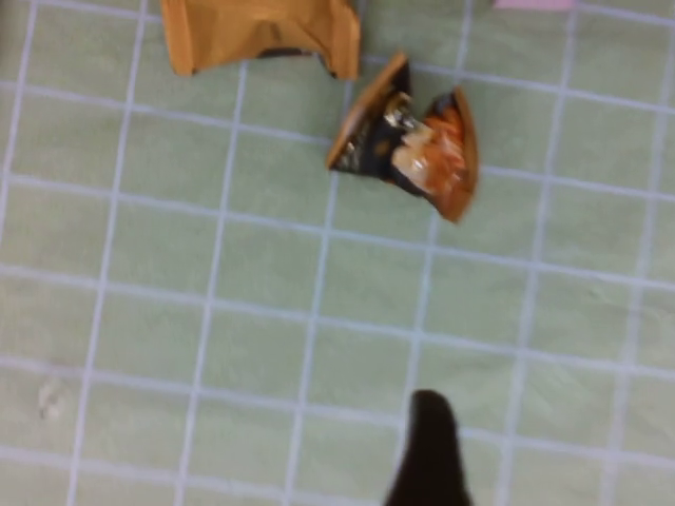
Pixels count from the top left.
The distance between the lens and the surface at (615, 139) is 12.2 inches.
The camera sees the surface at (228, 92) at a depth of 11.9 inches.
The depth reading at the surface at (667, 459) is 12.1 inches.
